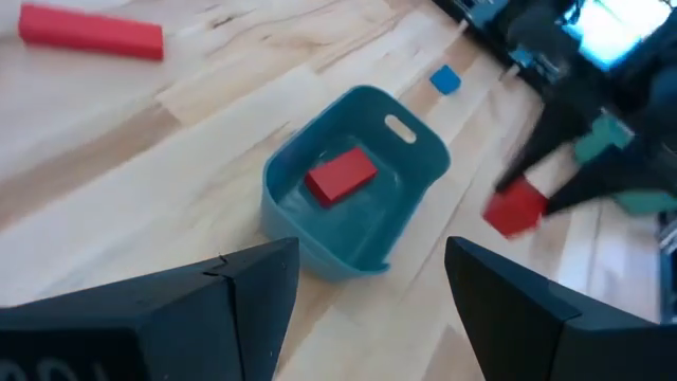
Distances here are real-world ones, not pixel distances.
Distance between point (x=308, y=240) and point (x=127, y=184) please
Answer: 0.135 m
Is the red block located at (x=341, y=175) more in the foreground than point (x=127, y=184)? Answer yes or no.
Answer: no
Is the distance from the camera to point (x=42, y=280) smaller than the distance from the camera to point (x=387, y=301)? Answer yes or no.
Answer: yes
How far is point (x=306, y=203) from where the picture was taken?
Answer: 0.281 m
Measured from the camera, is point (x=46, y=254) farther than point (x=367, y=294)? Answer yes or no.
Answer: no
